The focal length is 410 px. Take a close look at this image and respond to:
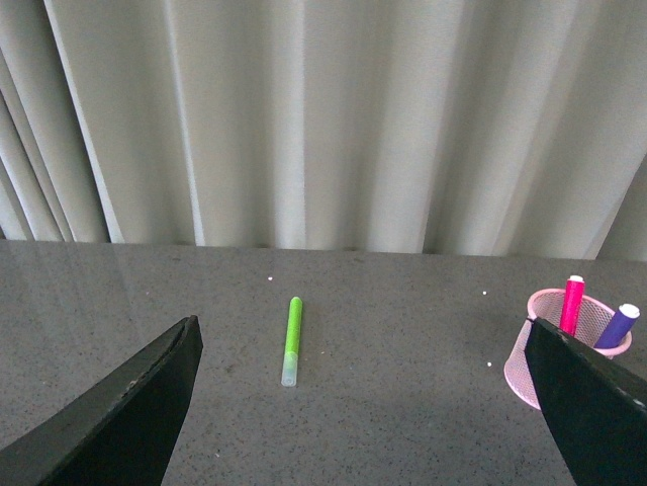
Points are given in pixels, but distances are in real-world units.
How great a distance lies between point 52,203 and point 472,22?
649 mm

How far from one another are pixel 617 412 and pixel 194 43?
1.799ft

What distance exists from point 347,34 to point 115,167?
0.371m

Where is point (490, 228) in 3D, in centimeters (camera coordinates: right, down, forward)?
(26.5, -3.2, 63.6)

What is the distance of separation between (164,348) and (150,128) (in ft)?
1.894

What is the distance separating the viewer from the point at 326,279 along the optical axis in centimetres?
59.3

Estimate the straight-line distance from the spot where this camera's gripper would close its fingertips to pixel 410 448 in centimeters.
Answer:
32.5

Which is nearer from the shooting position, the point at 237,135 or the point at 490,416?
the point at 490,416

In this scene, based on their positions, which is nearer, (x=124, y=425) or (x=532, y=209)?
(x=124, y=425)

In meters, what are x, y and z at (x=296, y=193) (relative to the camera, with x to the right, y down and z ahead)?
(-0.040, -0.082, 0.606)

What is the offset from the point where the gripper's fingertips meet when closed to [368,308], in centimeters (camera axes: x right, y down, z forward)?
(5.2, 5.8, 44.0)

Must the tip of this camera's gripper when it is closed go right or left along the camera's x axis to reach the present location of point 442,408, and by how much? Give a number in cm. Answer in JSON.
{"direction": "right", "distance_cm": 11.3}

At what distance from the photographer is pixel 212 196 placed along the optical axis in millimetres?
615

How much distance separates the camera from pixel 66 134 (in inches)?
21.93

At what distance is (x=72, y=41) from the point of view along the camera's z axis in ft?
1.564

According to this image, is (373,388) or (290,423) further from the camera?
(373,388)

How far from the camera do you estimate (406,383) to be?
43.6 centimetres

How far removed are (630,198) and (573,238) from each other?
0.096 meters

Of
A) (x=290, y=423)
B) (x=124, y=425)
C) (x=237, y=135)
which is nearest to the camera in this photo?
(x=124, y=425)

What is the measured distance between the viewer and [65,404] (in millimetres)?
397

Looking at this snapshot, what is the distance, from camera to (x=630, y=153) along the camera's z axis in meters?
0.562

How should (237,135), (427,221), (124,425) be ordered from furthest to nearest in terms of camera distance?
(427,221)
(237,135)
(124,425)

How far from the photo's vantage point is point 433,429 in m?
0.390

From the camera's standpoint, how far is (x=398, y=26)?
1.624 ft

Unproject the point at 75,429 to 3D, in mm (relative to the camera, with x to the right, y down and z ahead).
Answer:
(-39, 29, 63)

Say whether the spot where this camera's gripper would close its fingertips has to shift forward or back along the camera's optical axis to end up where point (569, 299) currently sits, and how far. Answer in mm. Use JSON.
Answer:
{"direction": "forward", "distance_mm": 254}

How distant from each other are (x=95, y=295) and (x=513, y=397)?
532 mm
